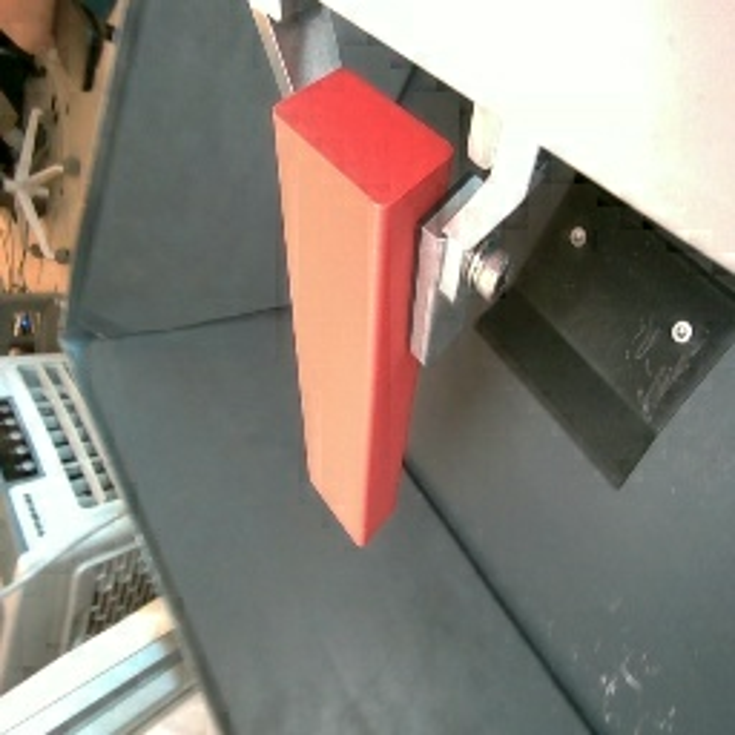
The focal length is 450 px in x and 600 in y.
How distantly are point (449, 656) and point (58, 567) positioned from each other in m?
0.756

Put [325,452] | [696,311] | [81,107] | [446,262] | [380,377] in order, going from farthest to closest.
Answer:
1. [81,107]
2. [696,311]
3. [325,452]
4. [380,377]
5. [446,262]

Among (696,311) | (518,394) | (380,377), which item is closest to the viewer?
(380,377)

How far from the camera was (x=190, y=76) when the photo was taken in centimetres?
37.2

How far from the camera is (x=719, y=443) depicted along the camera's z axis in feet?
0.878

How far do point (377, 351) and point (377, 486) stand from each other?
71mm

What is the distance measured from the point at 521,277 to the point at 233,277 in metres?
0.271

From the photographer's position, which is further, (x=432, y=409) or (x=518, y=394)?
(x=432, y=409)

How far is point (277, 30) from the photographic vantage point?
115mm

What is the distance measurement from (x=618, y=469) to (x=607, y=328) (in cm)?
7.0

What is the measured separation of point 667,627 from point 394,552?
0.189 meters

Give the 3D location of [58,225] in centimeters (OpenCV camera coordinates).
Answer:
(-177.3, -63.0, 262.0)

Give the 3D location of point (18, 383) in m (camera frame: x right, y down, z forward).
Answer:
(-0.757, 0.026, 0.986)

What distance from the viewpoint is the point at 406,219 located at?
10.4 centimetres

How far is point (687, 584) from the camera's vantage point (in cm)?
28.1

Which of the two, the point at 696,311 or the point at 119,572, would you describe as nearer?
the point at 696,311

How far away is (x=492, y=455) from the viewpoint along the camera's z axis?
352 millimetres

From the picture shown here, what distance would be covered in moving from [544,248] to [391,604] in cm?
23.1

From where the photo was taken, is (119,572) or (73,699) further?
(119,572)

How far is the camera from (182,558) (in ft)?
1.239

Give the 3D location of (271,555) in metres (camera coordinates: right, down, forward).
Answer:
(-0.073, 0.118, 0.373)

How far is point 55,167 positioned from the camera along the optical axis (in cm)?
251.1

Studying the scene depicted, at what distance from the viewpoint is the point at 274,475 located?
0.400 meters
